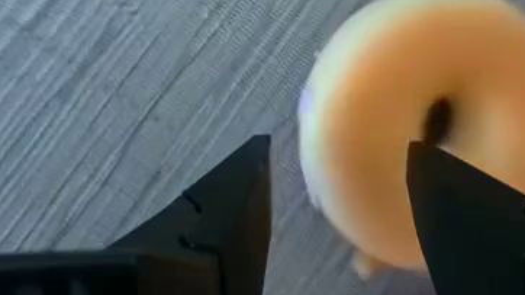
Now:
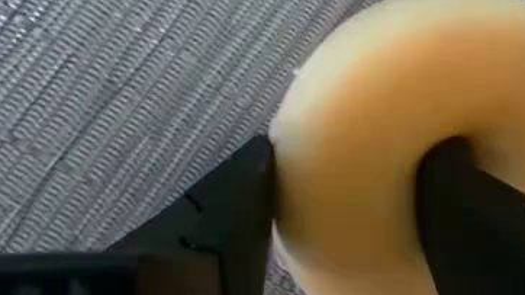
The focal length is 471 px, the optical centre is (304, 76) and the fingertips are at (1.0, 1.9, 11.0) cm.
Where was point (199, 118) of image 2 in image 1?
[249, 81]
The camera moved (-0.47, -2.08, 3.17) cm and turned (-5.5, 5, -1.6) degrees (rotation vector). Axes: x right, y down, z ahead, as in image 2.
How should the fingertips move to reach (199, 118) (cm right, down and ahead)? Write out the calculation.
Match in image 1: (249, 81)
Lens distortion: small
Without the rotation = (249, 81) rotated by (5.5, -5, 1.6) degrees = (207, 33)
Disparity in y = 33 − 118 = -85 px
Pixels from centre = 33 − 76 = -43 px
Depth = (focal length × move down − pixels from centre × move ahead) ÷ disparity = (471 × (-2.08) − (-43) × 3.17) ÷ (-85) = (-979.68 − (-136.31)) ÷ (-85) = -843.37 ÷ (-85) = 9.9 cm
Right of the camera = (x − centre x) × depth ÷ focal length = (199 − 304) × 9.9 ÷ 471 = -2.2 cm
Down from the camera = (y − centre y) × depth ÷ focal length = (118 − 76) × 9.9 ÷ 471 = 0.9 cm
Offset = (right, down, depth) − fingertips = (-2.2, 0.9, 9.9) − (1.0, 1.9, 11.0) = (-3.2, -1.0, -1.1) cm
Between the fingers? maybe
